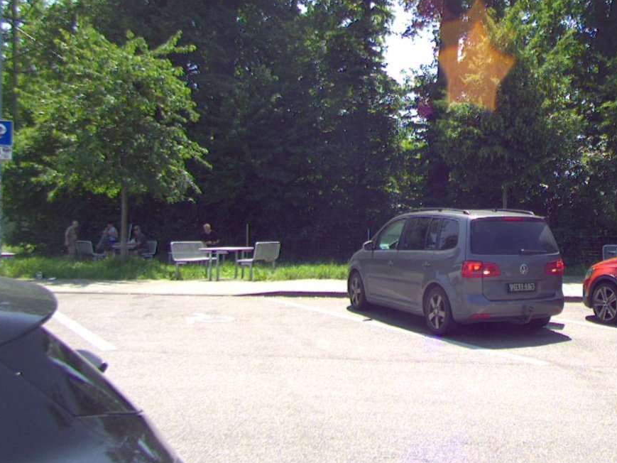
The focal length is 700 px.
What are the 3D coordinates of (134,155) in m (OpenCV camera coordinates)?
(-4.43, -1.92, 19.31)

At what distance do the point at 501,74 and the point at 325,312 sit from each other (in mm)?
10270

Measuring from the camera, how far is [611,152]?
2454cm

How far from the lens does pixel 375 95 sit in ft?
99.3

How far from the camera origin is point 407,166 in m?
26.7

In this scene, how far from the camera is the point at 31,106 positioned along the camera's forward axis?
1943 centimetres

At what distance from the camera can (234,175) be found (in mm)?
27894

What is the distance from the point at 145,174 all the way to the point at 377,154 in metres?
10.9

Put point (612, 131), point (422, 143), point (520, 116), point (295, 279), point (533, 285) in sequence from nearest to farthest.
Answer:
point (533, 285) → point (295, 279) → point (520, 116) → point (612, 131) → point (422, 143)

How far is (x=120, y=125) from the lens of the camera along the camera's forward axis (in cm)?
1897

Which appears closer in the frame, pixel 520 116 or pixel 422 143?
pixel 520 116

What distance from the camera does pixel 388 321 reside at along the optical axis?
10.2 meters

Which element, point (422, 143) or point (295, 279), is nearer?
point (295, 279)

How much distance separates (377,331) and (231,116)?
66.3ft

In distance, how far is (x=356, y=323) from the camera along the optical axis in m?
9.96

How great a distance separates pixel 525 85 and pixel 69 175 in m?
12.1

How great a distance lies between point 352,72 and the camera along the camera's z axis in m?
26.7

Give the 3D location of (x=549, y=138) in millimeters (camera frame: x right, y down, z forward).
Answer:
(6067, -2269, 17047)

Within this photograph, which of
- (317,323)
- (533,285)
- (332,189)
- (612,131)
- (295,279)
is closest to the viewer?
(533,285)

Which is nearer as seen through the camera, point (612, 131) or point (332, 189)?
point (612, 131)

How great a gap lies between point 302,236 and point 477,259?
1970 centimetres

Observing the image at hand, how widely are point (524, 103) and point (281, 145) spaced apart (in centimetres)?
1169

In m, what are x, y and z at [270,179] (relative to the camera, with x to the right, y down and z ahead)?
(-1.46, -2.02, 29.04)
